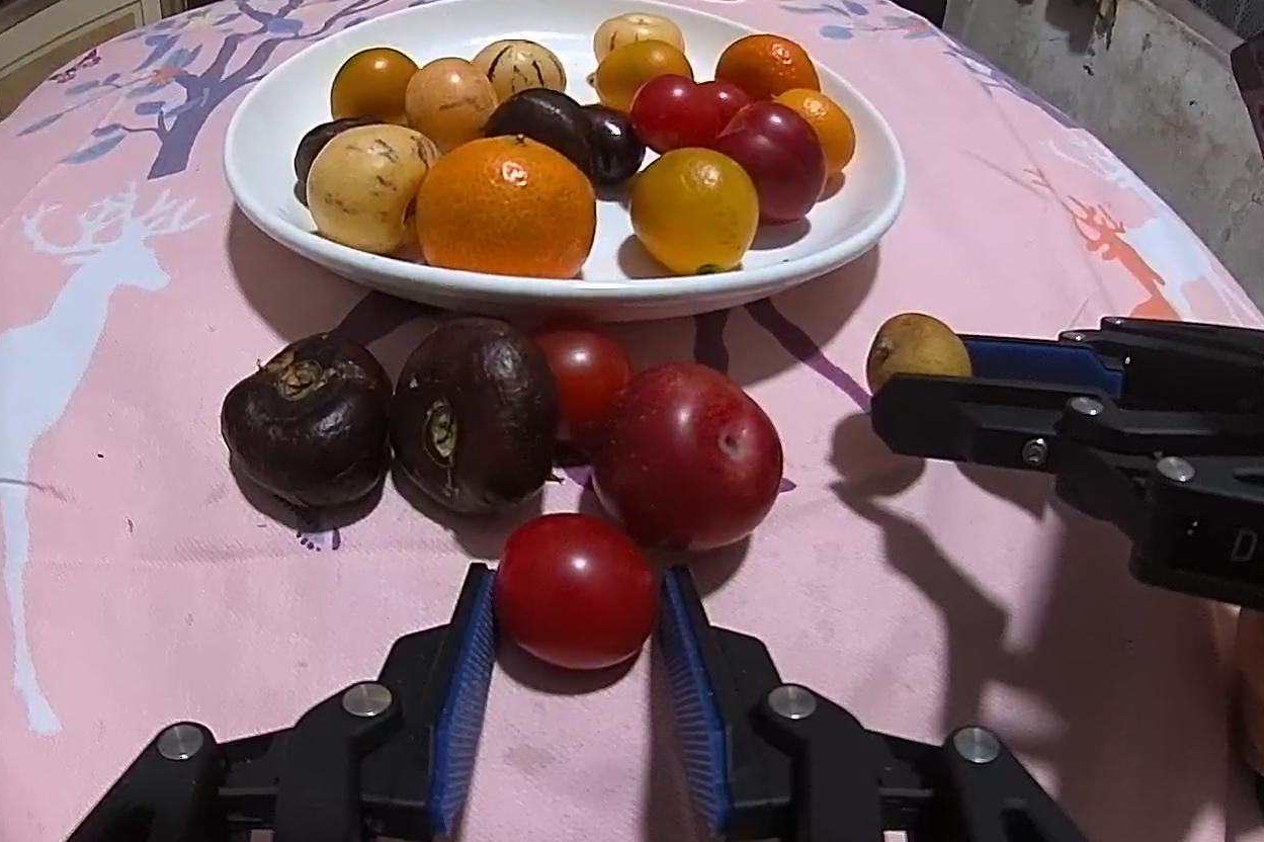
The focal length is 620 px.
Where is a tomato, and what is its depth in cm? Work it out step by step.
Pixel: (576, 594)
Opposite edges: (494, 592), (655, 592)
Apparent size = 655 - 494 = 161 px
Real size ≈ 2.9 cm
Distance = focal length * real size / apparent size = 620 * 2.9 / 161 = 11.2 cm
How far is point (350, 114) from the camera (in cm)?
20.4
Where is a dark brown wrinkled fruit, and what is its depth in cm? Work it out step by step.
Pixel: (475, 398)
Opposite edges: (461, 513), (487, 319)
Apparent size = sqrt((487 - 461)^2 + (513 - 319)^2) = 196 px
Real size ≈ 4.0 cm
Distance = focal length * real size / apparent size = 620 * 4.0 / 196 = 12.7 cm
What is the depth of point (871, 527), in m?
0.14
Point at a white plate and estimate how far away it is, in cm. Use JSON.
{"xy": [492, 18], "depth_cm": 27.4}
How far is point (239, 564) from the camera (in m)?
0.13
